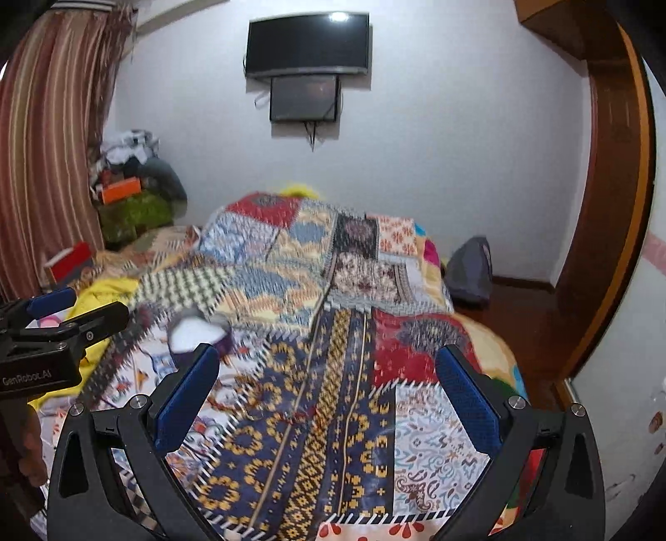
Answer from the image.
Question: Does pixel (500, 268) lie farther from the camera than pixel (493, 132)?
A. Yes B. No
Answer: A

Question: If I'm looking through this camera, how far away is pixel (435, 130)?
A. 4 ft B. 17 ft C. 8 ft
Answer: A

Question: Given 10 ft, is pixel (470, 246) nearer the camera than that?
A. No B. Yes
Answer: B

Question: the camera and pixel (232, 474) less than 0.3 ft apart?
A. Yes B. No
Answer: B

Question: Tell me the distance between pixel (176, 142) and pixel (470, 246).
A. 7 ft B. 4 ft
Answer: A

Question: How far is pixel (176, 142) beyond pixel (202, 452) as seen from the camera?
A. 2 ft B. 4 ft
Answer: B

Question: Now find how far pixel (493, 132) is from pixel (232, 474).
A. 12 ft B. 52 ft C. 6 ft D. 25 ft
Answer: C

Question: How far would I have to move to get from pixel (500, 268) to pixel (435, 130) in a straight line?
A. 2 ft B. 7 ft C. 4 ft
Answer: C

